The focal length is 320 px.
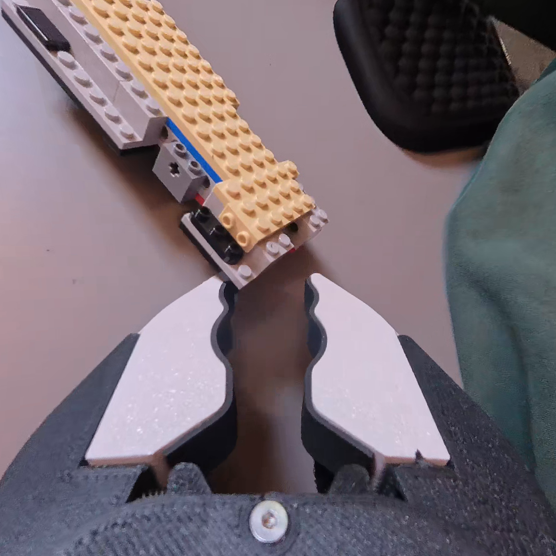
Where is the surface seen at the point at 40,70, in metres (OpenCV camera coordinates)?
(-0.100, -0.085, 0.140)

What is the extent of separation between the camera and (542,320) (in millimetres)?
185

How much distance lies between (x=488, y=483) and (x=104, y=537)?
6.5 cm

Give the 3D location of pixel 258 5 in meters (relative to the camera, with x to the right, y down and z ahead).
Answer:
(-0.013, -0.161, 0.207)

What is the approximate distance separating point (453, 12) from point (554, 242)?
0.202 m

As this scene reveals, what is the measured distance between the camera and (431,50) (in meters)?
0.247

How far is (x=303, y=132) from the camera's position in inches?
7.84

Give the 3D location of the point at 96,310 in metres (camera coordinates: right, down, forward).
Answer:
(-0.073, 0.014, 0.126)

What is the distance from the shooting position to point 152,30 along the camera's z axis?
130mm

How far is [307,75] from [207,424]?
0.215 metres

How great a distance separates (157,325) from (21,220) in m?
0.076

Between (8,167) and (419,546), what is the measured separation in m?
0.169

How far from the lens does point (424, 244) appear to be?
224 mm

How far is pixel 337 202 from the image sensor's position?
0.198 m

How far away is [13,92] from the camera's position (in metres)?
0.133

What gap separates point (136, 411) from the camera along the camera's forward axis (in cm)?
6.8

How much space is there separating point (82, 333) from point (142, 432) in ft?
0.248

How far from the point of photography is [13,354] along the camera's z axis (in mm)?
110
